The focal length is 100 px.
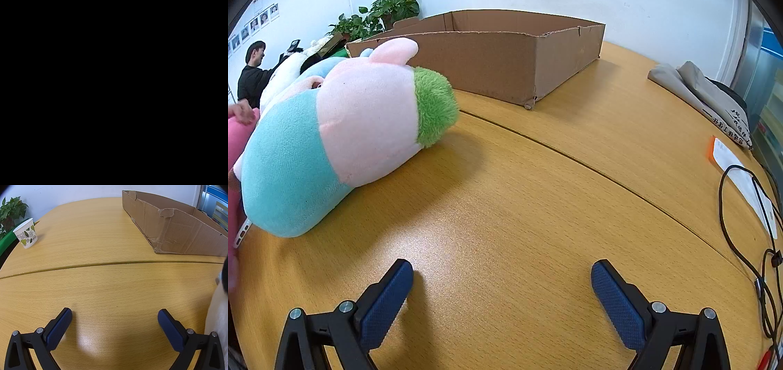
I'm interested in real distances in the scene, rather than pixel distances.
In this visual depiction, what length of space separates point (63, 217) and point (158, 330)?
19.34 inches

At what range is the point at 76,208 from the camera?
42.9cm

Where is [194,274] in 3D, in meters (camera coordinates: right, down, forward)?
(0.159, -0.007, 0.156)

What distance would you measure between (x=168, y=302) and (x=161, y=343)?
5.8 cm

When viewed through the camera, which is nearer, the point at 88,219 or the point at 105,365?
the point at 105,365

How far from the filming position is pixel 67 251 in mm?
190

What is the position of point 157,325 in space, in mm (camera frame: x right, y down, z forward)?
(54, 58, 107)

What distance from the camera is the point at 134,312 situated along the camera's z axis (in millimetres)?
118

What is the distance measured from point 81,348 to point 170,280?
159 millimetres

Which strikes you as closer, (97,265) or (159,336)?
(159,336)

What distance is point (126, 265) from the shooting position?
16.4 cm

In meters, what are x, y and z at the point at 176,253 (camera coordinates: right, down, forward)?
(0.137, -0.053, 0.188)

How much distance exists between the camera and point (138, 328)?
0.349ft

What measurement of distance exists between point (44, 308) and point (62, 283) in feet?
0.161

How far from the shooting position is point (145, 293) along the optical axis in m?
0.134

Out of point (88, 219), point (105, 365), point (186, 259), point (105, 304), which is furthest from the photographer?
point (88, 219)

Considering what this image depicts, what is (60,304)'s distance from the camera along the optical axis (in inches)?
4.84

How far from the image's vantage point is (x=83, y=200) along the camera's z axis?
0.603 metres

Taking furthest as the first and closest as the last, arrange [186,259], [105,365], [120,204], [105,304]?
[120,204], [186,259], [105,304], [105,365]

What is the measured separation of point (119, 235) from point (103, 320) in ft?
0.612

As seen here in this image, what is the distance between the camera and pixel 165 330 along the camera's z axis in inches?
3.32

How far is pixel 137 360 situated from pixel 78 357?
66 millimetres
